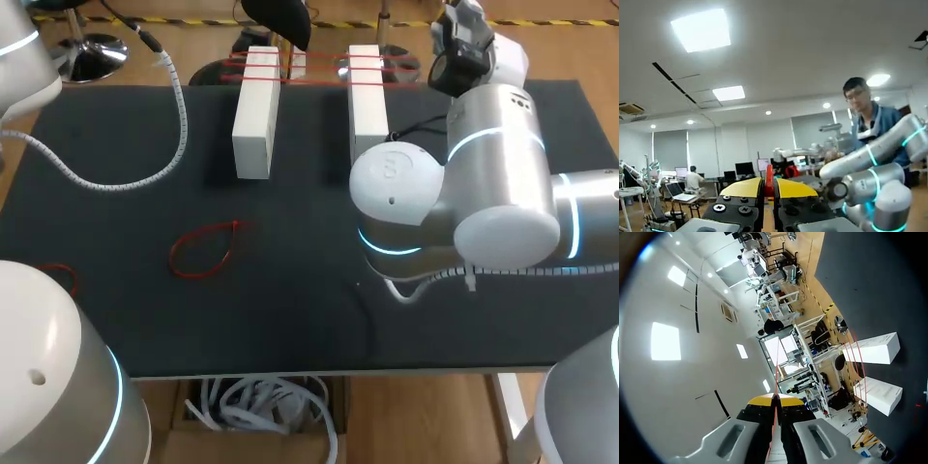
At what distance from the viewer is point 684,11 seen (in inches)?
47.46

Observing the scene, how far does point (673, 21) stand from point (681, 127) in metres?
4.645

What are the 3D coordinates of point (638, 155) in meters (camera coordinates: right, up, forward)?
(-4.701, -1.463, 4.191)

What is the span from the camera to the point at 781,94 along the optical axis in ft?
12.768

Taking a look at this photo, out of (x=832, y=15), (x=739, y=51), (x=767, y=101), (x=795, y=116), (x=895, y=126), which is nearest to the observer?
(x=895, y=126)

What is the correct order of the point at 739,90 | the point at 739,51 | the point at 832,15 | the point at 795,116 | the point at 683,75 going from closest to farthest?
the point at 832,15 → the point at 739,51 → the point at 683,75 → the point at 739,90 → the point at 795,116

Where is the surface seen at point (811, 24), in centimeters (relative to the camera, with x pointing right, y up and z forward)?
(45.3, 108.5, 172.3)

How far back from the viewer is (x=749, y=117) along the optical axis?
4.961 metres

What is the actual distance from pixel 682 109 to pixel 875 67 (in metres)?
4.673

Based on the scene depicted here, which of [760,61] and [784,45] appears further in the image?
[760,61]

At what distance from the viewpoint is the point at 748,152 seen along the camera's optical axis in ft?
16.642

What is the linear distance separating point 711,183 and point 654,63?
396.6cm

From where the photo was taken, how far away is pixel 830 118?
5459 mm

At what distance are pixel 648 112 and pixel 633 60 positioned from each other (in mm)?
2347

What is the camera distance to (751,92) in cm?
344.1

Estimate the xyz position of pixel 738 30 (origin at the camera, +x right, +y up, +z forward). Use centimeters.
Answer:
(-40.0, 96.6, 167.6)

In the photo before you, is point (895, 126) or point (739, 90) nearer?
point (895, 126)

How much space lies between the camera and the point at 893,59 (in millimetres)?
2706

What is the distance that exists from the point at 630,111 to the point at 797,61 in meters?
4.080

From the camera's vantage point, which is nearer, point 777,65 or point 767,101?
point 777,65

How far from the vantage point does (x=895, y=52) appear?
2432 mm

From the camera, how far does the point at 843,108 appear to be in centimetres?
555.3

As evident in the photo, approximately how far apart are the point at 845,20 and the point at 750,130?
14.093 feet
